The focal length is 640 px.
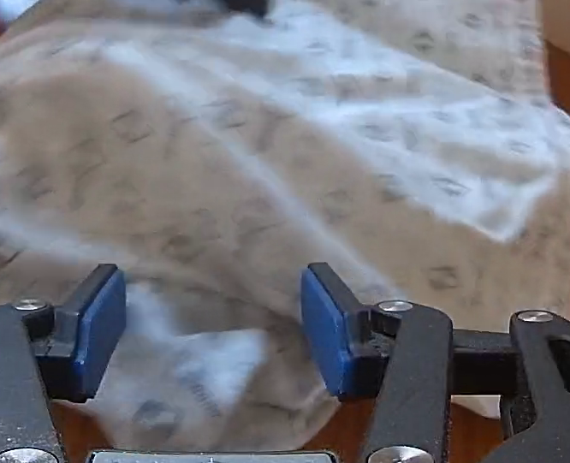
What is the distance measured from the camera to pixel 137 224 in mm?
174

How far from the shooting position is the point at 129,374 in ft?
0.518

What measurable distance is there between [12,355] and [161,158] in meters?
0.103

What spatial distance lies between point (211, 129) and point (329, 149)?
36 mm

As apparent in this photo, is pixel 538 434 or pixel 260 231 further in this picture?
pixel 260 231

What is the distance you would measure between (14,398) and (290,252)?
0.363ft

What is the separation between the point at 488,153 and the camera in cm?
21.6

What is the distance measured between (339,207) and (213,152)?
0.040 metres

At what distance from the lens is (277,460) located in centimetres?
6.6

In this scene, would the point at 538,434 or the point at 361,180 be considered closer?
the point at 538,434

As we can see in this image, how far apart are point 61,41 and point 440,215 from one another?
129 millimetres

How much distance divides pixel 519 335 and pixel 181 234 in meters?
0.107

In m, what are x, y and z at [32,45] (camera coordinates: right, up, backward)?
(-0.078, 0.057, -0.183)

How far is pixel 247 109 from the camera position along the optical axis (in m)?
0.185

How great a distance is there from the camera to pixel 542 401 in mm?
72

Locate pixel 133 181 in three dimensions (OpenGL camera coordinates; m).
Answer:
(-0.042, 0.014, -0.174)

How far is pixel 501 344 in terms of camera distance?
9.2cm

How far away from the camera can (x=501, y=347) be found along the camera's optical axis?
0.299ft

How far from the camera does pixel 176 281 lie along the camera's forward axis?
0.173 m

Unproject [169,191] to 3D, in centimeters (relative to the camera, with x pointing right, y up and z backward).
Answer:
(-3.2, 1.1, -17.4)
